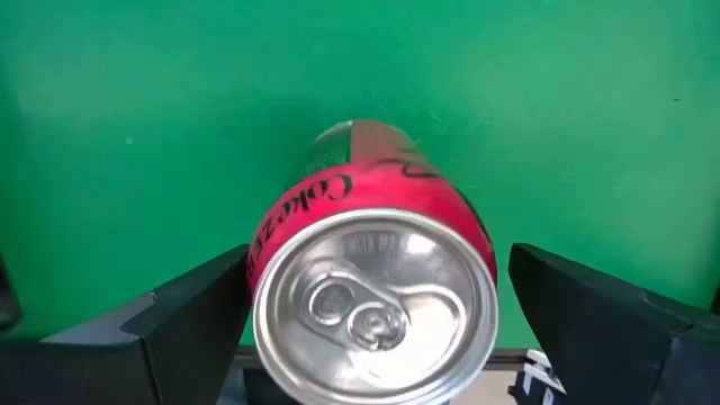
How far do the fingertips need to slide left or right to match up with the red can near (371, 294)? Use centimetres. Use signs: + is left.
0.8
